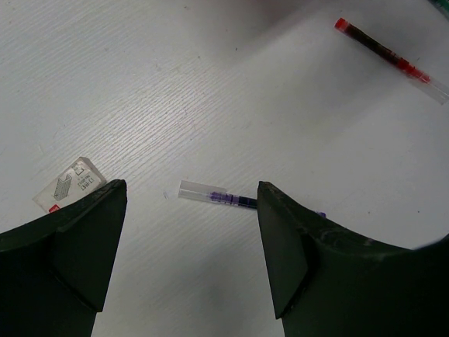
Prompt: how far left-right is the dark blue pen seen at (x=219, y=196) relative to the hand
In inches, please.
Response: Right: 0.8 in

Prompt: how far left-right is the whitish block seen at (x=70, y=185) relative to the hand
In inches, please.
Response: Left: 4.3 in

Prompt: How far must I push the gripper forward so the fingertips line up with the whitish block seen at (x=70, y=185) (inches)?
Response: 2.5 in

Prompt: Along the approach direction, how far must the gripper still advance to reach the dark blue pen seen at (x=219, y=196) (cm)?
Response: 6.8 cm

